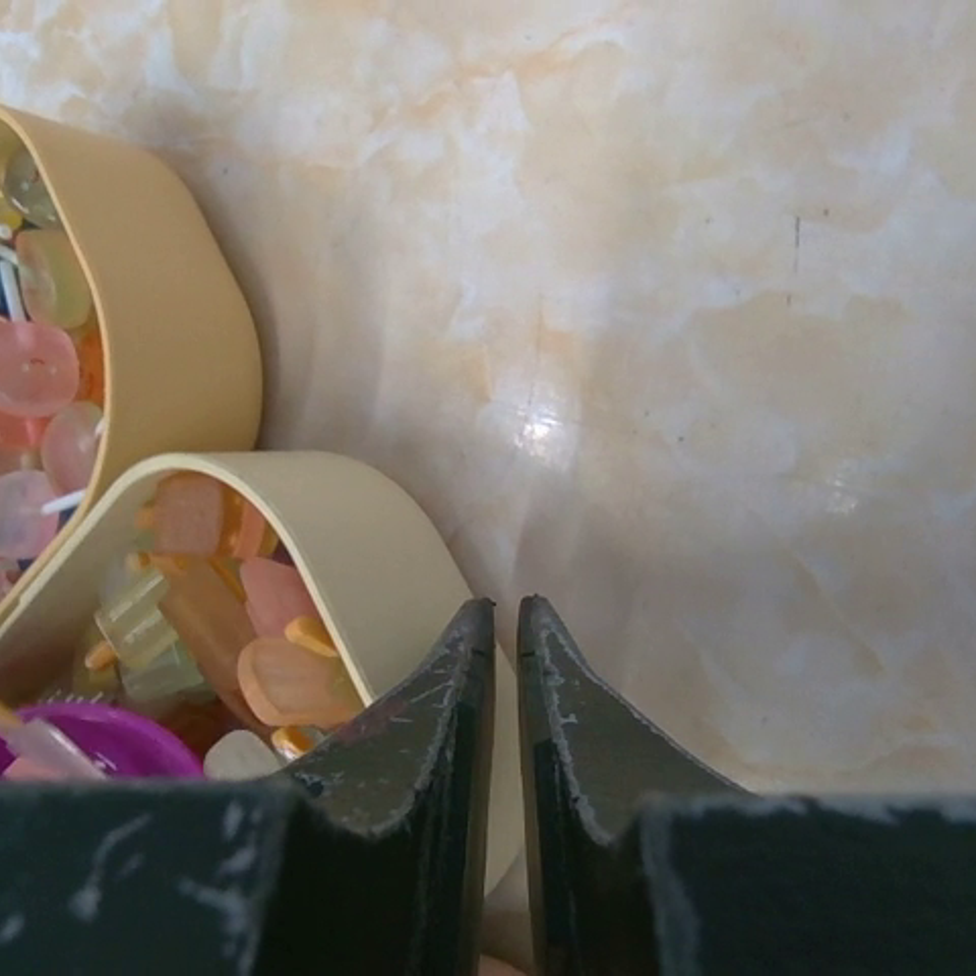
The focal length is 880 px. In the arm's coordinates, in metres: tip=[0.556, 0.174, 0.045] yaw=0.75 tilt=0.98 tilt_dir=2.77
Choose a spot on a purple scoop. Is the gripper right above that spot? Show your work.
Purple scoop: at (125, 741)
Spot straight below the gripper: (564, 601)
Error right in the picture ≈ -0.078 m
Error up in the picture ≈ -0.030 m
Picture right, in the arm's axes = (cos(yaw), sin(yaw)) = (cos(0.75), sin(0.75)) = (0.732, 0.682)
Picture up, in the arm's axes = (-sin(yaw), cos(yaw)) = (-0.682, 0.732)
Move = error right × picture right + error up × picture up = -0.078 × (0.732, 0.682) + (-0.030) × (-0.682, 0.732) = (-0.037, -0.075) m
Goal = tip + move = (0.556, 0.174) + (-0.037, -0.075) = (0.519, 0.099) m
Length of the move = √((-0.037)² + (-0.075)²) = 0.084 m
Lined up (within 0.02 m)? 0.084 ≥ 0.02, so no
